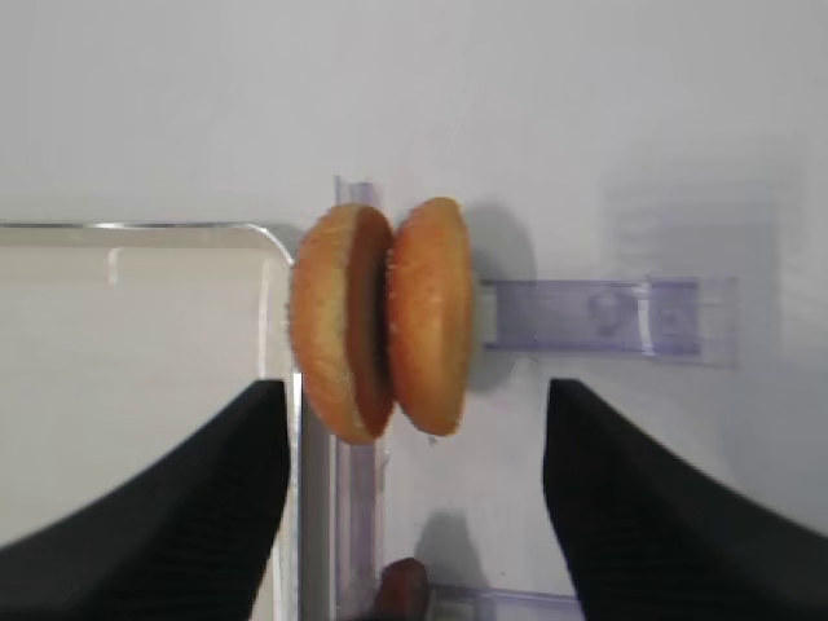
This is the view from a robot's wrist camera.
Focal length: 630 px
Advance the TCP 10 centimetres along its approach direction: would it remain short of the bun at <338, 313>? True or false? False.
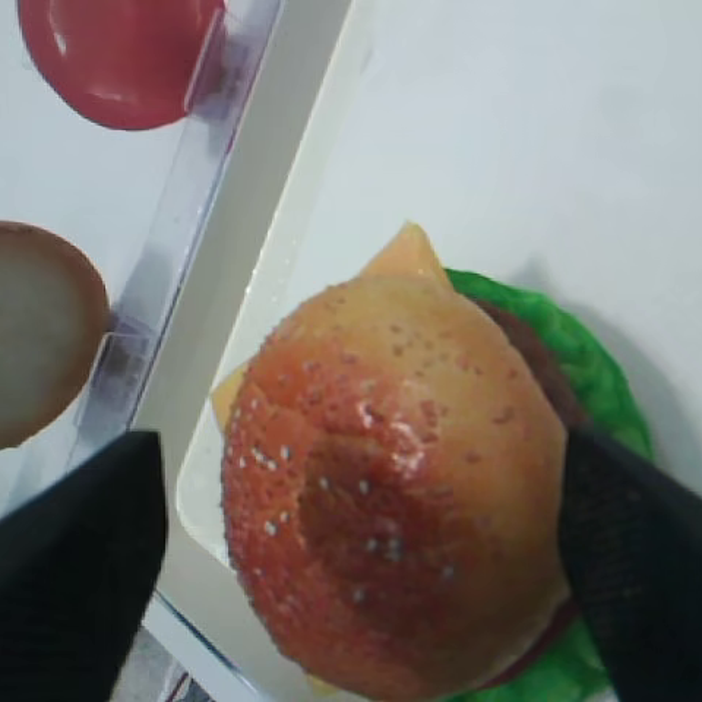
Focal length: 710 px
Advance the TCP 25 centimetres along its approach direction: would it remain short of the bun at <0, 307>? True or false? False.
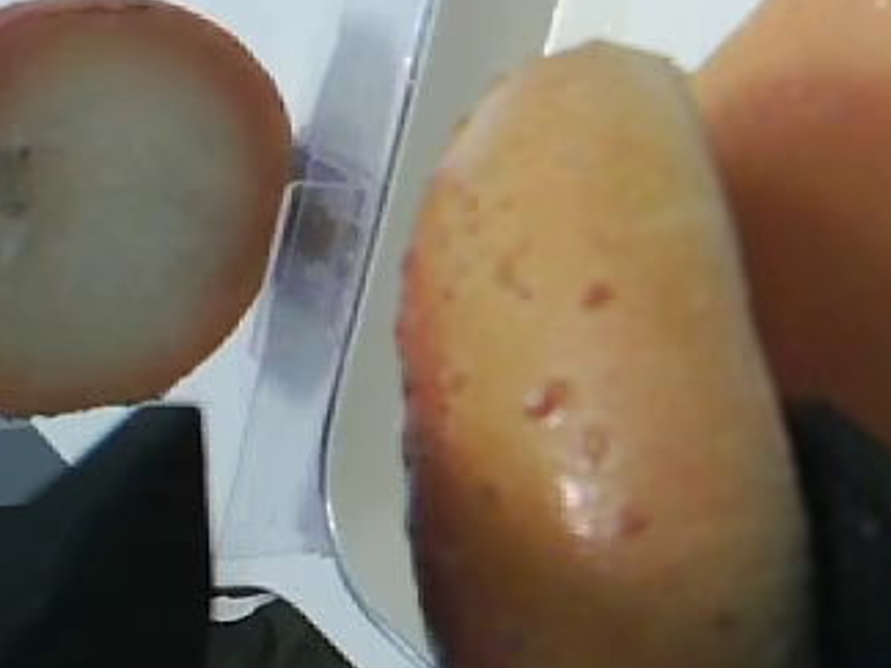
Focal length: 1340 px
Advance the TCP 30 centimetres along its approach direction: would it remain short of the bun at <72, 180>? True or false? False.
